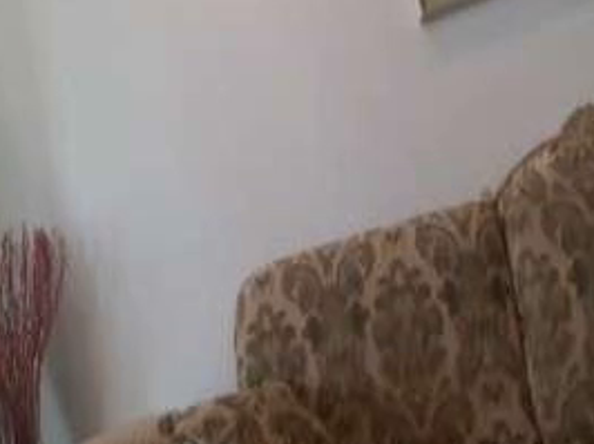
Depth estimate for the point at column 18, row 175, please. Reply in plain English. The point at column 18, row 175 sits 2.55 m from the camera.
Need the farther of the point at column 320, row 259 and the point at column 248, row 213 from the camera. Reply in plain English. Between the point at column 320, row 259 and the point at column 248, row 213, the object deeper in the scene is the point at column 248, row 213.
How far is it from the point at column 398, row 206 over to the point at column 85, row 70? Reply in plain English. The real-world distance between the point at column 398, row 206 and the point at column 85, row 70 is approximately 1.10 m.
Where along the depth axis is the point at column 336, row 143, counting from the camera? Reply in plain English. The distance between the camera and the point at column 336, row 143 comes out to 2.17 m.
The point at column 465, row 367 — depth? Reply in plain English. From the look of it, the point at column 465, row 367 is 1.70 m from the camera.
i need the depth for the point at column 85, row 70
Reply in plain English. Measured from the camera, the point at column 85, row 70 is 2.47 m away.
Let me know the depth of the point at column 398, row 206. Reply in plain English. The estimated depth of the point at column 398, row 206 from the camera is 2.09 m.
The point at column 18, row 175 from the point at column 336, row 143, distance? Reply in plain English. The segment joining the point at column 18, row 175 and the point at column 336, row 143 has a length of 1.11 m.
